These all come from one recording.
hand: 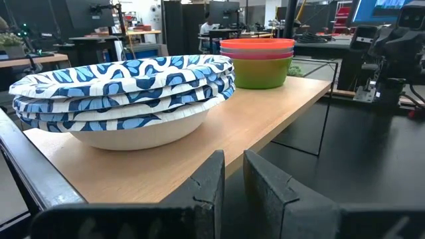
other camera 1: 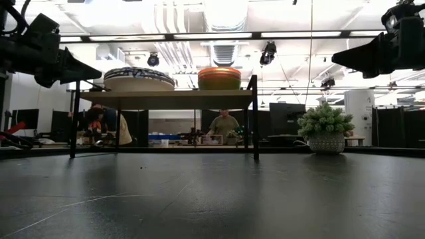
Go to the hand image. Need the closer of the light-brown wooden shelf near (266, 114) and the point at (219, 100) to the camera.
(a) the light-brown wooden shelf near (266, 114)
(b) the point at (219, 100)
(b)
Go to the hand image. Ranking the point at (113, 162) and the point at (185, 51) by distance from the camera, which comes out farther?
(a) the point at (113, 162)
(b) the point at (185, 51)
(b)
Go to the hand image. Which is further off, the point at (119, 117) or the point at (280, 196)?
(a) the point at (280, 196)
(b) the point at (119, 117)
(b)
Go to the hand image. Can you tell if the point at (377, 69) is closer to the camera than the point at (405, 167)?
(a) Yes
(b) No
(b)
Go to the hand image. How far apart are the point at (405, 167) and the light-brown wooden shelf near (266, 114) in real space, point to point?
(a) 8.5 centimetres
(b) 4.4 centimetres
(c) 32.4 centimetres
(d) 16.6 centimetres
(c)
